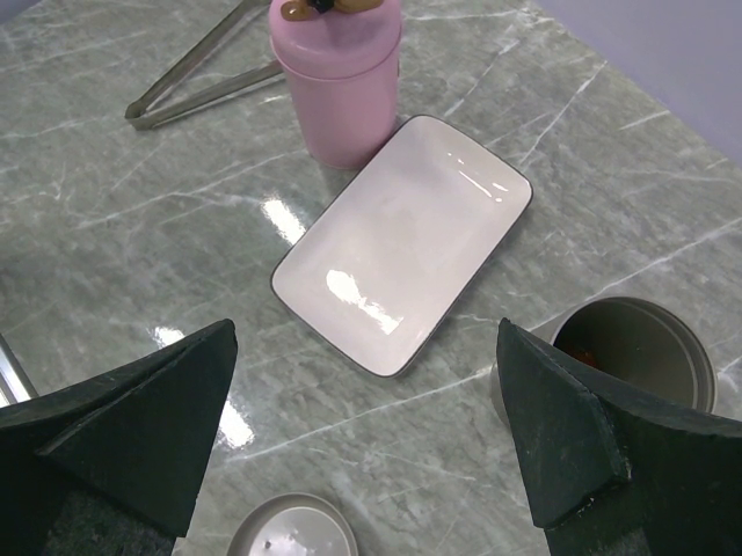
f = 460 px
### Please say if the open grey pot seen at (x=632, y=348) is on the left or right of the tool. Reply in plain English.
Right, I think.

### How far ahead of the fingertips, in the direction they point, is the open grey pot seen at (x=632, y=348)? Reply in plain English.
About 10.1 centimetres, forward only.

